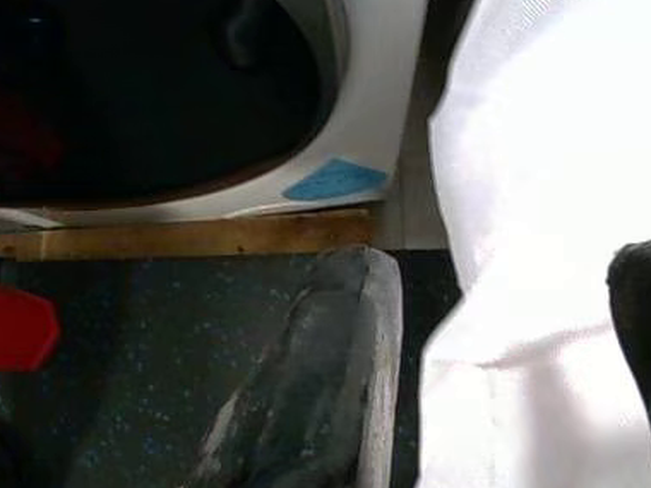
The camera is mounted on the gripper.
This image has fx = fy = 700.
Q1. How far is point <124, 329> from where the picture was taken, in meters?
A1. 0.688 meters

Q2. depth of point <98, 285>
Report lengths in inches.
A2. 27.7 inches

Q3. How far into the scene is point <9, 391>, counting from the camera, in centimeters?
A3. 68.5 centimeters

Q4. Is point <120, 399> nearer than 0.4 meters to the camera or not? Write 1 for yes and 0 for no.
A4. 0

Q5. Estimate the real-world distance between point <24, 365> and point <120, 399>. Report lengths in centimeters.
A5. 9.2 centimeters

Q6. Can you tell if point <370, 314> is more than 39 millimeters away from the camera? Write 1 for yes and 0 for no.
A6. 1

